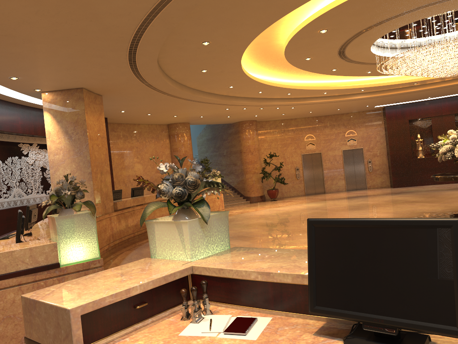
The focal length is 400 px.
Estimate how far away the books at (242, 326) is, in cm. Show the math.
Opposite edges: (223, 332), (256, 317)
Real size ~ 17.1 cm
Size in the image = sqrt((256 - 223)**2 + (332 - 317)**2) = 36 px
Distance = focal length * real size / size in the image = 400 * 17.1 / 36 = 190.0 cm
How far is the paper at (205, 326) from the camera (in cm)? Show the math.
Opposite edges: (179, 335), (231, 314)
Real size ~ 27.4 cm
Size in the image = sqrt((231 - 179)**2 + (335 - 314)**2) = 56 px
Distance = focal length * real size / size in the image = 400 * 27.4 / 56 = 195.7 cm
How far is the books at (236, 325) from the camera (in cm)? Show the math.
Opposite edges: (220, 331), (256, 318)
Real size ~ 18.3 cm
Size in the image = sqrt((256 - 220)**2 + (331 - 318)**2) = 38 px
Distance = focal length * real size / size in the image = 400 * 18.3 / 38 = 192.6 cm
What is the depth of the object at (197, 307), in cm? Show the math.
Opposite edges: (196, 286), (197, 323)
Real size ~ 18.5 cm
Size in the image = sqrt((197 - 196)**2 + (323 - 286)**2) = 37 px
Distance = focal length * real size / size in the image = 400 * 18.5 / 37 = 200.0 cm
